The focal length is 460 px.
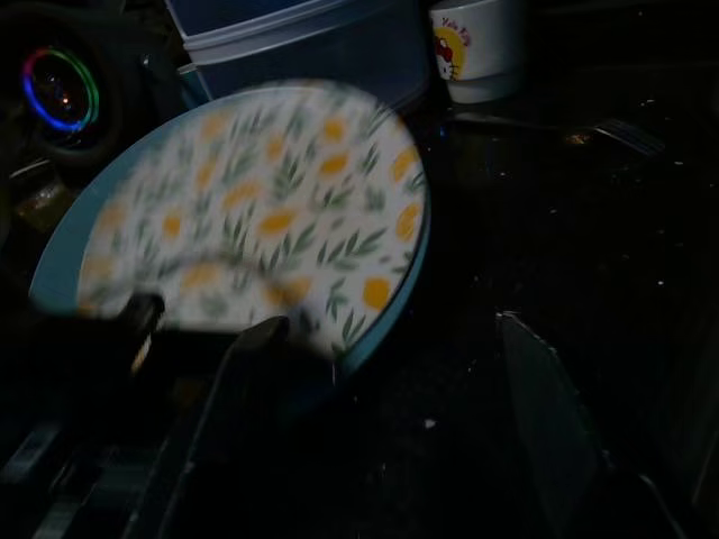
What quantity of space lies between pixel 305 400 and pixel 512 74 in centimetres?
36.1

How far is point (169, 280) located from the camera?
22.6cm

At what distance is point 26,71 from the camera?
439 millimetres

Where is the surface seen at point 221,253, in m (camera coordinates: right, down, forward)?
(-0.071, -0.004, 0.235)

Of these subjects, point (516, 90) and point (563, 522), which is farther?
point (516, 90)

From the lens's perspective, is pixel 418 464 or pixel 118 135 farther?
pixel 118 135

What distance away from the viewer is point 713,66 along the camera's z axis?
0.350 meters

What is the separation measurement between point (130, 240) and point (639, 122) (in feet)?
1.099

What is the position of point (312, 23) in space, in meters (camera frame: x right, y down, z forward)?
(-0.038, -0.198, 0.376)

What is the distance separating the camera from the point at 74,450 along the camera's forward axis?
0.120m

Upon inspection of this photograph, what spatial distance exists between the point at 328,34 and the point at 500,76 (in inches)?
6.13

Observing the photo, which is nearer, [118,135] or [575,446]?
[575,446]

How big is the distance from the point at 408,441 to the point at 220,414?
9.6 cm

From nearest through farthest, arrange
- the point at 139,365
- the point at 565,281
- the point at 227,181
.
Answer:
the point at 139,365
the point at 565,281
the point at 227,181

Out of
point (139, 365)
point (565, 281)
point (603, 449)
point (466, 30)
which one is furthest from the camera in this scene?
point (466, 30)

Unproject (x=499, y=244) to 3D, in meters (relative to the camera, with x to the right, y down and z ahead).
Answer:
(0.073, -0.009, 0.235)

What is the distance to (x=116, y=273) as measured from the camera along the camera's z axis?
0.809 feet

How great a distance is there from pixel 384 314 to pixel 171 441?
11.4 centimetres

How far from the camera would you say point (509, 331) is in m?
0.105

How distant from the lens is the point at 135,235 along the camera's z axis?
0.848 feet

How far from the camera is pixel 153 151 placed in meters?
0.282

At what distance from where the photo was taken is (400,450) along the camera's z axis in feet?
0.496

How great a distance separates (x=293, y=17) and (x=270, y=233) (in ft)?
0.771
